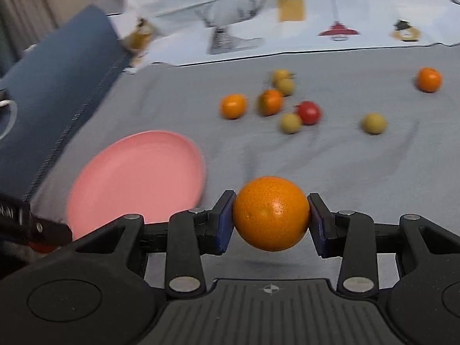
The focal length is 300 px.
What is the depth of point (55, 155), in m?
0.399
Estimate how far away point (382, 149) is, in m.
0.340
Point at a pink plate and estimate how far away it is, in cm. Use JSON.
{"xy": [151, 174], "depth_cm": 36.5}
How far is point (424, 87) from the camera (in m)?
0.401
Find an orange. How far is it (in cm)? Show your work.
Location: (271, 209)
Edge pixels: (234, 201), (307, 225)
Size in pixels = √((307 - 234)² + (225 - 201)²) = 77 px
Actual size ≈ 3.3 cm
Distance from the camera = focal length · actual size / size in pixels = 300 · 3.3 / 77 = 12.9 cm
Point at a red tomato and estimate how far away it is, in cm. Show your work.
Location: (309, 112)
Edge pixels: (302, 102), (316, 122)
Size in pixels = √((316 - 302)² + (122 - 102)²) = 24 px
Actual size ≈ 3.3 cm
Distance from the camera = focal length · actual size / size in pixels = 300 · 3.3 / 24 = 41.2 cm
